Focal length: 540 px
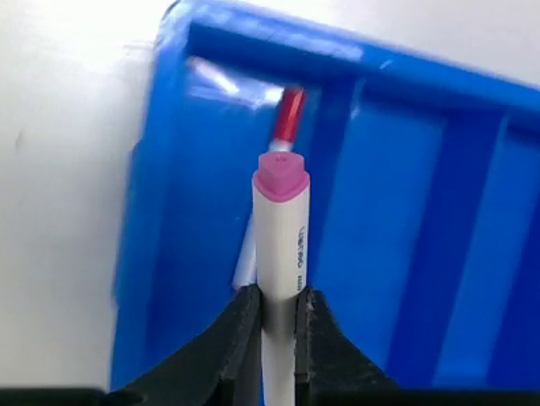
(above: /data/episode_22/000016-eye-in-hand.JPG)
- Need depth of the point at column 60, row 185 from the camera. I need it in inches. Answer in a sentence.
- The range from the camera to the point at column 60, row 185 is 11.6 inches.
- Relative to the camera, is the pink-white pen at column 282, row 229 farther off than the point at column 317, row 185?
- Nope.
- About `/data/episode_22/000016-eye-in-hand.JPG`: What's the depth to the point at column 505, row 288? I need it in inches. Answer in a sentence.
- The point at column 505, row 288 lies at roughly 14.1 inches from the camera.
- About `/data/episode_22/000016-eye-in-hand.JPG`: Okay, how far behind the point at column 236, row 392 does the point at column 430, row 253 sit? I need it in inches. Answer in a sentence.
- Seen from the camera, the point at column 430, row 253 lies further off than the point at column 236, row 392 by about 9.6 inches.
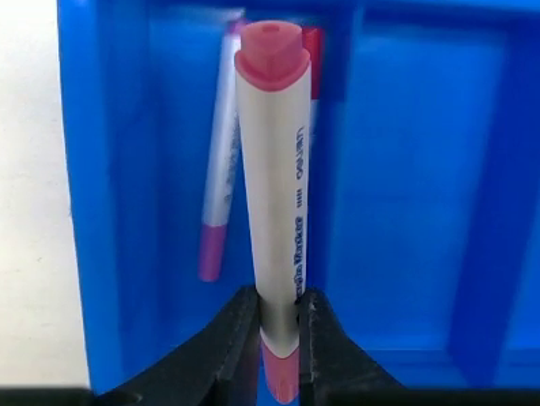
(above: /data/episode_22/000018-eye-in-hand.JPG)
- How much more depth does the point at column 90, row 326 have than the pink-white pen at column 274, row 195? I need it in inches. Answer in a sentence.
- Depth-wise, the point at column 90, row 326 exceeds the pink-white pen at column 274, row 195 by 3.2 inches.
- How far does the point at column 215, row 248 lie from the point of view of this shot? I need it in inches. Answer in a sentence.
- The range from the camera to the point at column 215, row 248 is 10.3 inches.
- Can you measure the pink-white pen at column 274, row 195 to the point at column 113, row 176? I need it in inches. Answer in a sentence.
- In the real scene, the pink-white pen at column 274, row 195 and the point at column 113, row 176 are separated by 3.5 inches, point to point.
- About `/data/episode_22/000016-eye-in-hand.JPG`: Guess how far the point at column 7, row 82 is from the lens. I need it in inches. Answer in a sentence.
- The z-distance from the camera to the point at column 7, row 82 is 11.0 inches.
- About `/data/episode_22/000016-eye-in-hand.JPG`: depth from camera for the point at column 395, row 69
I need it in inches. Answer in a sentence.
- The range from the camera to the point at column 395, row 69 is 9.2 inches.
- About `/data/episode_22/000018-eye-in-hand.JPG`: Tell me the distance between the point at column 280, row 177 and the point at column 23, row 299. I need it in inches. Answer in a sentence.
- The point at column 280, row 177 and the point at column 23, row 299 sit about 8.8 inches from each other.
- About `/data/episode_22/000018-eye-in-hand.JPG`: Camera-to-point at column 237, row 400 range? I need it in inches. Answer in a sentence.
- The point at column 237, row 400 sits 3.6 inches from the camera.
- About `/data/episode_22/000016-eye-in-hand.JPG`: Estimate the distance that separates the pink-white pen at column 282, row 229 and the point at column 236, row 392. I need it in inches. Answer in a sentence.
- Taking depth into account, the pink-white pen at column 282, row 229 and the point at column 236, row 392 are 2.3 inches apart.
